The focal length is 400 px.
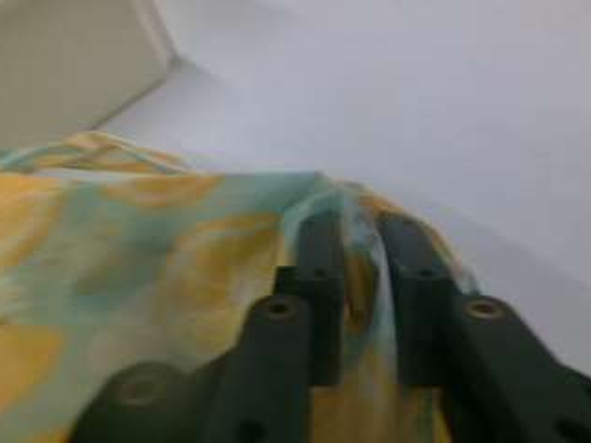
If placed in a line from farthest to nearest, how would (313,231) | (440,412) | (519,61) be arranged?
(519,61)
(313,231)
(440,412)

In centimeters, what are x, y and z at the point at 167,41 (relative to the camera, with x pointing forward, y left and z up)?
(25.4, 7.9, 11.2)

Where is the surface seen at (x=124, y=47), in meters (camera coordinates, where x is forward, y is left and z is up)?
(0.230, 0.095, 0.098)

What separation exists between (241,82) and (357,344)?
0.625 feet

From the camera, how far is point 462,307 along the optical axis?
6.8cm

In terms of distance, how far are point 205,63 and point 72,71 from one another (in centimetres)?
7.5

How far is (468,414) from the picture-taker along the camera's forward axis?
0.061m

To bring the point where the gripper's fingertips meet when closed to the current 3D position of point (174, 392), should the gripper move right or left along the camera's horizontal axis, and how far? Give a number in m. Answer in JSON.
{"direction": "left", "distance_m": 0.033}

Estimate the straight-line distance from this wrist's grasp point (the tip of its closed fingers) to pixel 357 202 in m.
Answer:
0.021

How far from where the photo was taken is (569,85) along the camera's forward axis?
0.555ft

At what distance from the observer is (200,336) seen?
137mm

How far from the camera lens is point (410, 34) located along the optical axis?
0.219 metres

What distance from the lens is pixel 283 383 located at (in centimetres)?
5.4

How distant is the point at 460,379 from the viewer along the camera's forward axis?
6.2 centimetres

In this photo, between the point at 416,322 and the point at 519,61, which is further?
the point at 519,61

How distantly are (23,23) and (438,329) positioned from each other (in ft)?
0.735

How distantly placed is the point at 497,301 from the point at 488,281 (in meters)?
0.071

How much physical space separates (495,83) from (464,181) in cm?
6.0

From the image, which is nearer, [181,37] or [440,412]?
[440,412]

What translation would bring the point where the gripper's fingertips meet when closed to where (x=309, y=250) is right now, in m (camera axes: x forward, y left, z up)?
(-0.025, 0.013, 0.000)

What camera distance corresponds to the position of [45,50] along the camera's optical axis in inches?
8.11

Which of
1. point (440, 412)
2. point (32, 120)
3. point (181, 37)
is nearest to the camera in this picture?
point (440, 412)

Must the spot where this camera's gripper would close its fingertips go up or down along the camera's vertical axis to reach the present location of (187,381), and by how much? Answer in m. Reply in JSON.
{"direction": "down", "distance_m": 0.018}

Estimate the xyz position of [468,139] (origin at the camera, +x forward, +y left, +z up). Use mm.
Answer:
(169, -75, 36)

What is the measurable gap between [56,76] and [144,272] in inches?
5.16

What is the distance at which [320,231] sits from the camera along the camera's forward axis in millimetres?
95

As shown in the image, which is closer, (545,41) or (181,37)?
(545,41)
